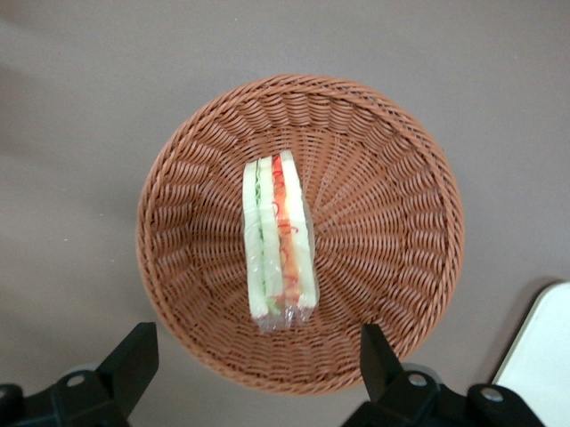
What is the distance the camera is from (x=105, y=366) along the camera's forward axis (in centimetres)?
11.3

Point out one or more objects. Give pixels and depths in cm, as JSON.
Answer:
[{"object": "basket", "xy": [392, 160], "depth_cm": 32.8}, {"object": "sandwich", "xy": [278, 241], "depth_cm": 26.2}]

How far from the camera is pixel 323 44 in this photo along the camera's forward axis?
33.6 centimetres

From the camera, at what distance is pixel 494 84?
34.1 cm

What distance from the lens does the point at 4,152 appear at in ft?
1.149

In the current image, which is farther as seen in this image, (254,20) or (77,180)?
(77,180)

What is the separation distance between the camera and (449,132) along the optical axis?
0.347 metres

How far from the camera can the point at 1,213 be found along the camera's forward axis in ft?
1.178

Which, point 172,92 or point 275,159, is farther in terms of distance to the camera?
point 172,92

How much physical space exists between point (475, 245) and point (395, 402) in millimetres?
321

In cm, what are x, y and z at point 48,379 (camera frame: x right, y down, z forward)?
(-26.8, 18.1, 38.6)

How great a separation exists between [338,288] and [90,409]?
29.0cm

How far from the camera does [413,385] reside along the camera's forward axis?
100 millimetres

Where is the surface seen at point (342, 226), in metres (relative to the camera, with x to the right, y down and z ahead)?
(0.055, 0.008, 0.343)

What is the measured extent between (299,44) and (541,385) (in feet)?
1.481

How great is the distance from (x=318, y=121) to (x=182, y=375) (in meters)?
0.312

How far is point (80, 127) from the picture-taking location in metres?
0.347
